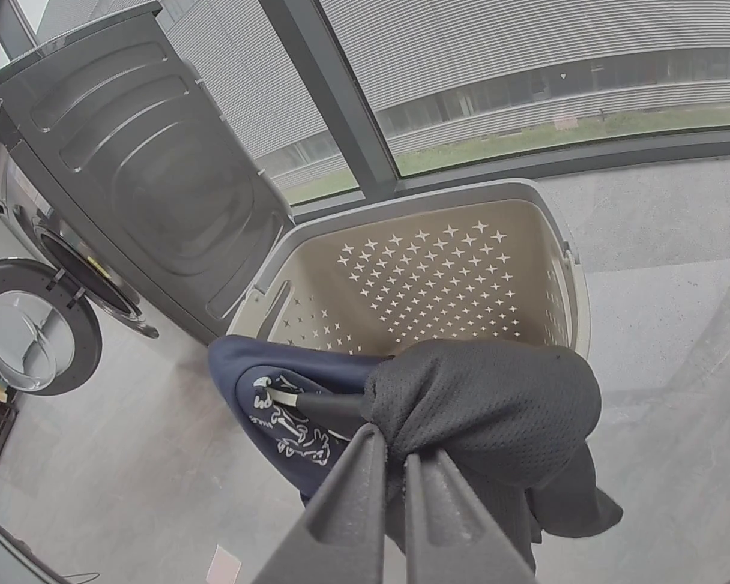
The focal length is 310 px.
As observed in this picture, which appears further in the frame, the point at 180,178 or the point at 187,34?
the point at 187,34

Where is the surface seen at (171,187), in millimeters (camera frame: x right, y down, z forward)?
(-364, -186, 509)

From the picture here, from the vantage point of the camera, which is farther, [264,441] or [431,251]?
[431,251]

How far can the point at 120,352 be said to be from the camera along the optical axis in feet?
4.425

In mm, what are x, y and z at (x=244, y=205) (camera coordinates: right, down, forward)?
(-273, -190, 661)

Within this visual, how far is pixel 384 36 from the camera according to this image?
696 millimetres

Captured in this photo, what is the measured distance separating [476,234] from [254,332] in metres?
0.320

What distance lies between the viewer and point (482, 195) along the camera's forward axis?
33.9 cm

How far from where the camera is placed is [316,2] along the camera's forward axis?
64.5 cm

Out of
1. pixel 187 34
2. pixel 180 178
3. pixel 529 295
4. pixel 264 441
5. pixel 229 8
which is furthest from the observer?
pixel 187 34

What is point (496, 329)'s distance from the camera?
0.546m

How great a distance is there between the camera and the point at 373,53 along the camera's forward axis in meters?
0.744

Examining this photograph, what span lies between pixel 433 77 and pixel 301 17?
40.4cm

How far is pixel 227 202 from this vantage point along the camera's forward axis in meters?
0.621

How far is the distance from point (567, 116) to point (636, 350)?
704mm

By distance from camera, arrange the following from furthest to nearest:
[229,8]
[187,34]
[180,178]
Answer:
1. [187,34]
2. [229,8]
3. [180,178]

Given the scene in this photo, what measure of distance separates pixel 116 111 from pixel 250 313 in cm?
43.6

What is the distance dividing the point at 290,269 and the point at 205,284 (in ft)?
0.751

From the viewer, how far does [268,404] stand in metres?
0.287

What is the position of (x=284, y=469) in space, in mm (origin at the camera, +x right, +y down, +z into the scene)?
(-102, 225, 364)

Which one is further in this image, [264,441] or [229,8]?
[229,8]

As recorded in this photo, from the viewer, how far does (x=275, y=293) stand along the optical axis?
0.446m

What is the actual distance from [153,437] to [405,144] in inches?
50.04
